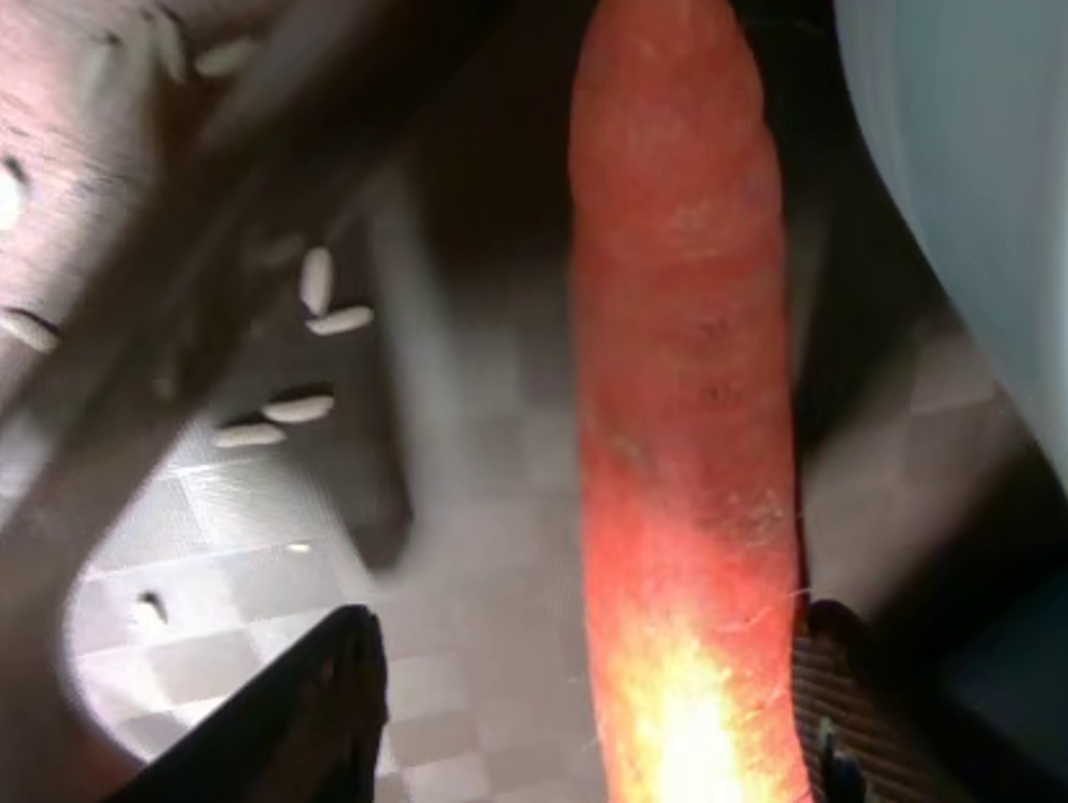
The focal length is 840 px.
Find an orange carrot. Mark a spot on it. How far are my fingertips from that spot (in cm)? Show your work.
Where the fingertips would meet: pixel (579, 646), depth ≈ 9.5 cm
Orange carrot: pixel (674, 176), depth ≈ 7.1 cm
Ahead = object depth - fingertip depth = 7.1 - 9.5 = -2.4 cm
Right of the fingertips ≈ 0.8 cm
Down from the fingertips ≈ -4.8 cm
Straight-line distance = √(ahead² + right² + down²) = √((-2.4)² + 0.8² + (-4.8)²) = 5.4 cm
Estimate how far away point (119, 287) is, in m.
0.08
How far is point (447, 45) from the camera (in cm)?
7.3
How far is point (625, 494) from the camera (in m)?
0.08
